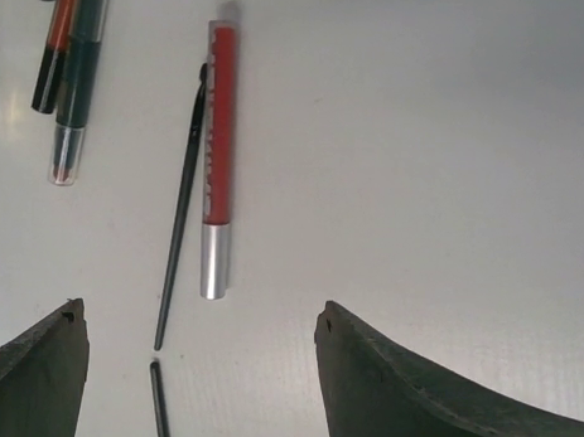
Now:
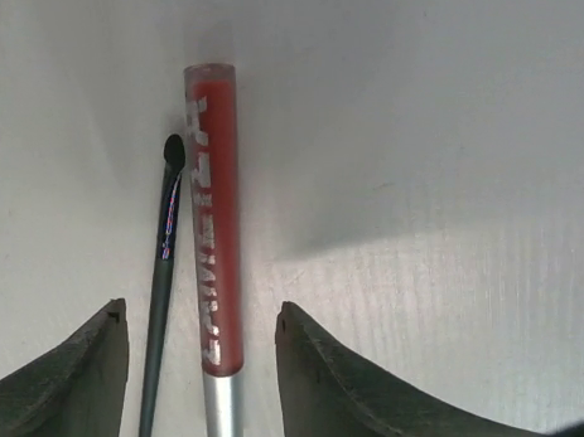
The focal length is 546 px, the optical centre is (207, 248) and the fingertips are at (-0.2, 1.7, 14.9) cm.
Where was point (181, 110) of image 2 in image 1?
[210, 48]
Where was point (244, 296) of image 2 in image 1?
[234, 173]
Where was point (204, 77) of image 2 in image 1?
[219, 24]
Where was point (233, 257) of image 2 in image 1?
[227, 141]
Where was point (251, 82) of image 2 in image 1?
[247, 32]
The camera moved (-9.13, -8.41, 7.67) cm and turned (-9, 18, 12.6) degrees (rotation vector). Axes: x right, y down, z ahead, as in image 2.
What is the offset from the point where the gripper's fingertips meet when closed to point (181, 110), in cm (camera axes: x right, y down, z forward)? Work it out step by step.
Same point in image 1: (210, 48)
Lens distortion: small
Without the rotation = (210, 48) rotated by (9, -18, -12.6) degrees = (-35, -48)
Disparity in x = -35 - 181 = -216 px
Pixels from centre = -35 - 207 = -242 px
Depth = (focal length * move right - pixels from centre * move ahead) / disparity = (546 * (-9.13) - (-242) * 7.67) / (-216) = (-4984.98 - (-1856.14)) / (-216) = -3128.84 / (-216) = 14.5 cm
Right of the camera = (x - centre x) * depth / focal length = (181 - 207) * 14.5 / 546 = -0.7 cm
Down from the camera = (y - centre y) * depth / focal length = (110 - 248) * 14.5 / 546 = -3.7 cm
Offset = (right, down, depth) - fingertips = (-0.7, -3.7, 14.5) - (-0.2, 1.7, 14.9) = (-0.5, -5.4, -0.4) cm
Would closing now pinch that exact spot? no
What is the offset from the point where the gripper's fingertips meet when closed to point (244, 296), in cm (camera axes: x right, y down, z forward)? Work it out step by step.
Same point in image 1: (234, 173)
Lens distortion: small
Without the rotation = (234, 173) rotated by (9, -18, -12.6) degrees = (29, 93)
Disparity in x = 29 - 244 = -215 px
Pixels from centre = 29 - 207 = -178 px
Depth = (focal length * move right - pixels from centre * move ahead) / disparity = (546 * (-9.13) - (-178) * 7.67) / (-215) = (-4984.98 - (-1365.26)) / (-215) = -3619.72 / (-215) = 16.8 cm
Right of the camera = (x - centre x) * depth / focal length = (244 - 207) * 16.8 / 546 = 1.1 cm
Down from the camera = (y - centre y) * depth / focal length = (296 - 248) * 16.8 / 546 = 1.5 cm
Offset = (right, down, depth) - fingertips = (1.1, 1.5, 16.8) - (-0.2, 1.7, 14.9) = (1.3, -0.2, 1.9) cm
Would closing now pinch that exact spot? maybe
